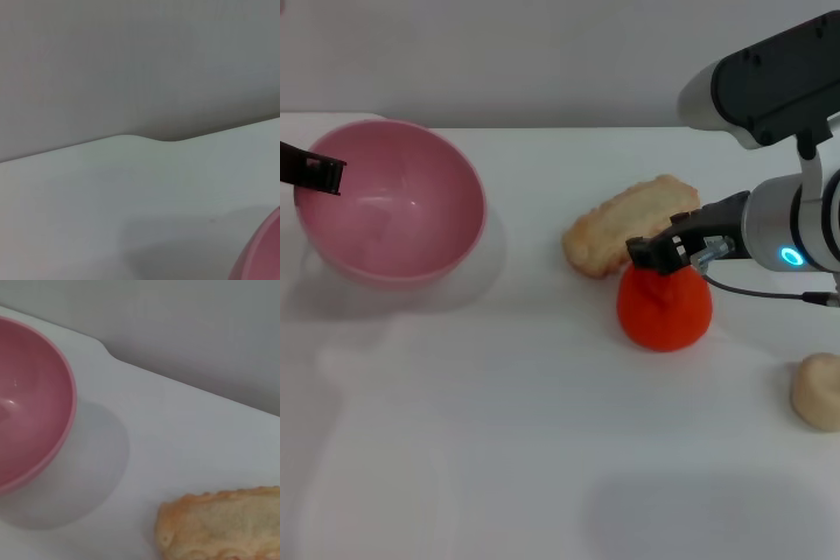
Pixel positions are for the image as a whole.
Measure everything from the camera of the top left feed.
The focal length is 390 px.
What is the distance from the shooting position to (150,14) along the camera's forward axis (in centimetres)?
28.6

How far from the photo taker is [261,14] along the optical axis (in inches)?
12.45

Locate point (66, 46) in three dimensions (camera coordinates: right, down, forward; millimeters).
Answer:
(-54, -69, 289)

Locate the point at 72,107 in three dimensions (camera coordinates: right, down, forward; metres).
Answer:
(-0.059, -0.029, 0.344)

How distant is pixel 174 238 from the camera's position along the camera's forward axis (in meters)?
0.326

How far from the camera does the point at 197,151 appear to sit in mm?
378

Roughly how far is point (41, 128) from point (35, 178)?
0.050 metres

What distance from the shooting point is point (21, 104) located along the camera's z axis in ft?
1.067

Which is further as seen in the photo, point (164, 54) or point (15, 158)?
point (15, 158)

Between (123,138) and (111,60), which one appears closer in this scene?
(111,60)

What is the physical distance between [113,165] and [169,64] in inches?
4.30

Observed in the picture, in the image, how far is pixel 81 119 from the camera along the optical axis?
36.0cm

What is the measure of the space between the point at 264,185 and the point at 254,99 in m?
0.097

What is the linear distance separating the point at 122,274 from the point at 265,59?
0.223 meters

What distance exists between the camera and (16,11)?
0.256 m

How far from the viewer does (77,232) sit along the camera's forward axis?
0.335 meters

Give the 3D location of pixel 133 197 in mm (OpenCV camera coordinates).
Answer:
(-6, 52, 351)

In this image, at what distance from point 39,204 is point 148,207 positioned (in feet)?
0.321

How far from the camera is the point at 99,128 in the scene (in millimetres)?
378

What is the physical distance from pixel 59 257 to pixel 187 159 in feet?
0.472
